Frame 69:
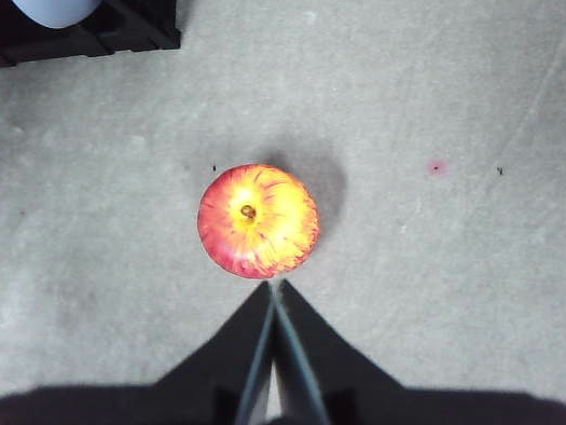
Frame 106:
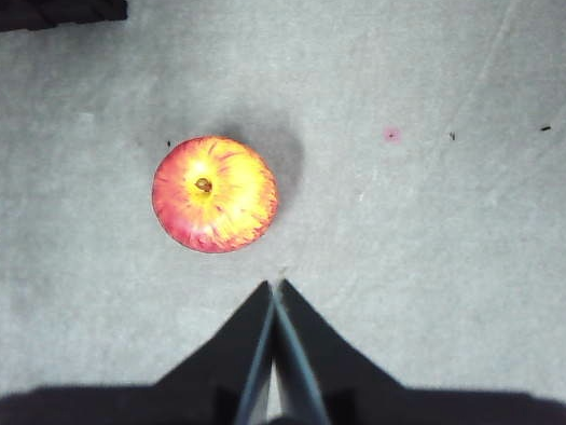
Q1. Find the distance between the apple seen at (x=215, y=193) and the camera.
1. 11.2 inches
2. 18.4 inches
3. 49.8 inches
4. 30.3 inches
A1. 1.

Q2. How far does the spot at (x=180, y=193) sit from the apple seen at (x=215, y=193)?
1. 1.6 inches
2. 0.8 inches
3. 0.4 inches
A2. 2.

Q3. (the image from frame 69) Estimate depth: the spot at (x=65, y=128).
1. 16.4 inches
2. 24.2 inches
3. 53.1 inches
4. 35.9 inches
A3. 1.

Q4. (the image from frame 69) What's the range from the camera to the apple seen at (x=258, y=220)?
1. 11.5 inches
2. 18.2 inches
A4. 1.

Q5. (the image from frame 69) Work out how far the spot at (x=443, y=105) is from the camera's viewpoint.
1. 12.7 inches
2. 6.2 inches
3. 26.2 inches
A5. 1.

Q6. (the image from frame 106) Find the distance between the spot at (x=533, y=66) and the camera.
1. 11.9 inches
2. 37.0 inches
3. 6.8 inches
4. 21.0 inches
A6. 1.

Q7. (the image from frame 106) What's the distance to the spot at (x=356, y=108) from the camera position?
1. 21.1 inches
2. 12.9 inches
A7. 2.

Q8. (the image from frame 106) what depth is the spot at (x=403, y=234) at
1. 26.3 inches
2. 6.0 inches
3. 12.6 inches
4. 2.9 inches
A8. 3.

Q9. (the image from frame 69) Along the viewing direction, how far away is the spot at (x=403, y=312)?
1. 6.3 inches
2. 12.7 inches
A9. 2.

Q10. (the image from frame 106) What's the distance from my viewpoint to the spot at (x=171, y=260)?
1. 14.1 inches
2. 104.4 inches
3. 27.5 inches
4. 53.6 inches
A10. 1.

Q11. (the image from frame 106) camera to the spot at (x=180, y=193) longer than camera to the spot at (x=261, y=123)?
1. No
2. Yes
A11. 1.

